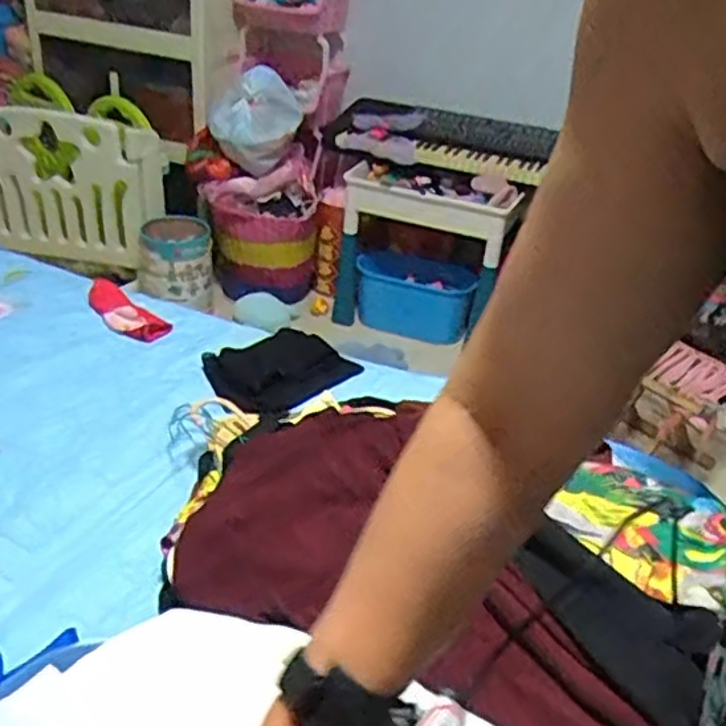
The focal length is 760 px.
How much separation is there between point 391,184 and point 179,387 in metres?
1.352

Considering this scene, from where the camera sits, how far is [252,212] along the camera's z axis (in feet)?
7.898

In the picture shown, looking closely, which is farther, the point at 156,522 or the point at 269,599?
the point at 156,522

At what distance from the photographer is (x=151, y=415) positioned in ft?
3.696

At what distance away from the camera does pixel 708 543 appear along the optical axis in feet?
2.995

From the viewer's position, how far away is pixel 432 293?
8.110 ft

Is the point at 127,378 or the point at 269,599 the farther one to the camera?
the point at 127,378

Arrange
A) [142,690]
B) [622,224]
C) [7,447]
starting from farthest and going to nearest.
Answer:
[7,447] → [142,690] → [622,224]

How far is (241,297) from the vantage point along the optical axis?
2.493 metres

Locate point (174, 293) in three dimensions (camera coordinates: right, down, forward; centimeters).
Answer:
(-59.6, -21.9, 239.2)

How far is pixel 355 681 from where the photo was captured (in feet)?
1.251

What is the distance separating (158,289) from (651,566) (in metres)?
1.843

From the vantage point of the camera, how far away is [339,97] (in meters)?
2.747

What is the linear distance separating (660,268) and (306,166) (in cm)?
245.8

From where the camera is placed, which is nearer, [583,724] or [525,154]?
[583,724]

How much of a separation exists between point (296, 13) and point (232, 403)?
6.251ft

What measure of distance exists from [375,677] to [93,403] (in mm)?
879

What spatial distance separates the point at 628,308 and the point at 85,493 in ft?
2.705

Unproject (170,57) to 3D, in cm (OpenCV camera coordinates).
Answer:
(-67.3, -106.6, 264.6)

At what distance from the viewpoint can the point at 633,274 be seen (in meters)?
0.330

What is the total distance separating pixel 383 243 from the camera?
8.789 ft

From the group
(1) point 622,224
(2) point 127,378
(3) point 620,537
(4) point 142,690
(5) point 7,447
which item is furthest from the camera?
(2) point 127,378

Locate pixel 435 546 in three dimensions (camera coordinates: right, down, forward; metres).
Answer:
(0.037, 0.094, 0.388)
